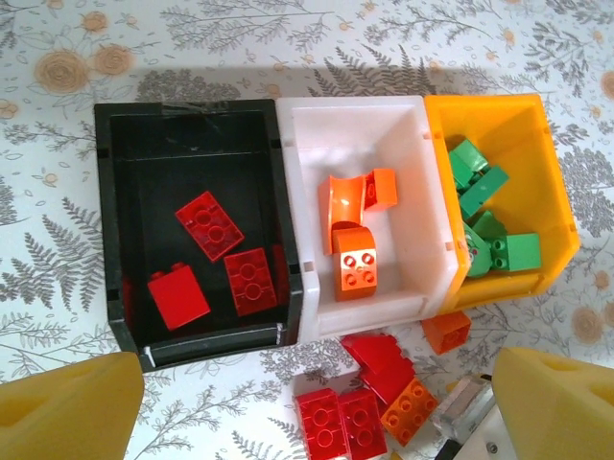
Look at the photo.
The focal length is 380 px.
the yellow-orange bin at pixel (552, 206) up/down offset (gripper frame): 50 millimetres down.
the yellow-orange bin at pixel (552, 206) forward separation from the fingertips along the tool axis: 230 millimetres.
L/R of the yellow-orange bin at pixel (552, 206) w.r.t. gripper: Right.
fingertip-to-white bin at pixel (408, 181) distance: 250 millimetres.
